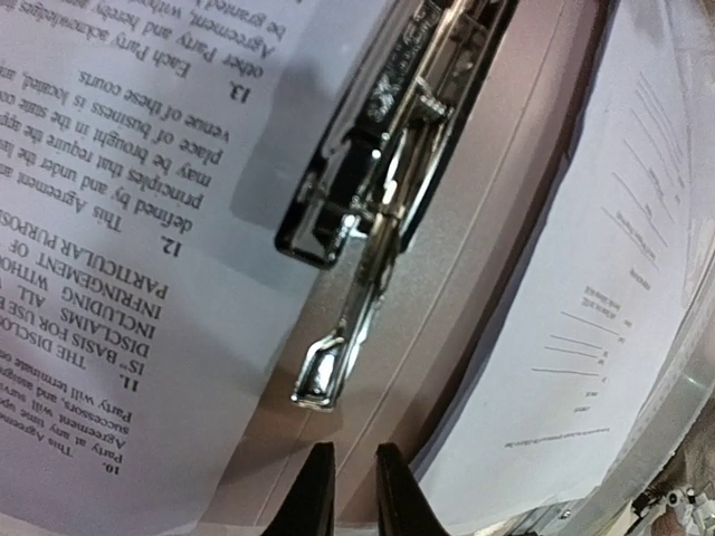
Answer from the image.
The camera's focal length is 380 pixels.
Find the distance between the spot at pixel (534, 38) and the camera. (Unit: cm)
It's roughly 8.4 cm from the lens.

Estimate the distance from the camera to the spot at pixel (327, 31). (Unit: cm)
Around 6.5 cm.

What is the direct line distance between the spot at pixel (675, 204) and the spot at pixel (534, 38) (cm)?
That's roughly 13.2 cm.

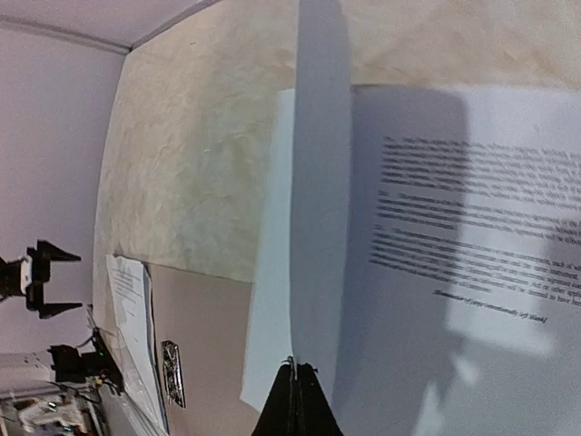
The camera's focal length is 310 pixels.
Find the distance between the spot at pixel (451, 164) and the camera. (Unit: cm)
It's roughly 16.3 cm from the lens.

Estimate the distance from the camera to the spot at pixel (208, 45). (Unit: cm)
Around 34.9 cm.

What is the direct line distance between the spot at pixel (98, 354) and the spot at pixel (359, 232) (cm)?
That's roughly 72.8 cm.

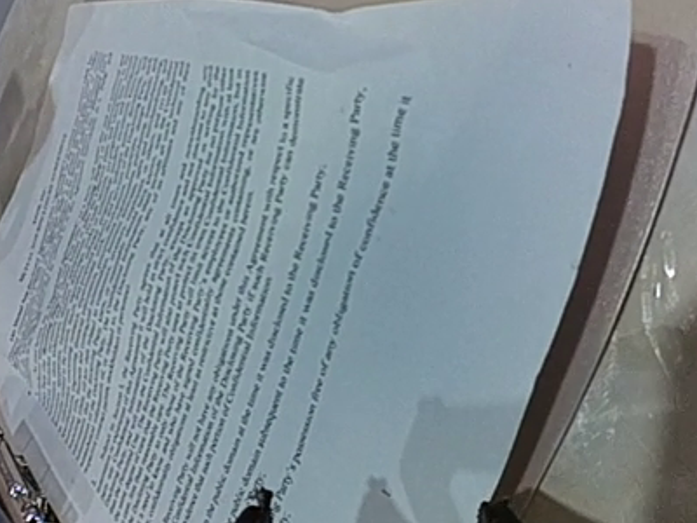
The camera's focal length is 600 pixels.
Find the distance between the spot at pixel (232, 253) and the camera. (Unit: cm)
It's roughly 17.4 cm from the lens.

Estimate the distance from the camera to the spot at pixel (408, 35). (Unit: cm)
Around 14.5 cm.

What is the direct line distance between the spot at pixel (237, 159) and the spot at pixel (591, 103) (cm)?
That's roughly 10.7 cm.

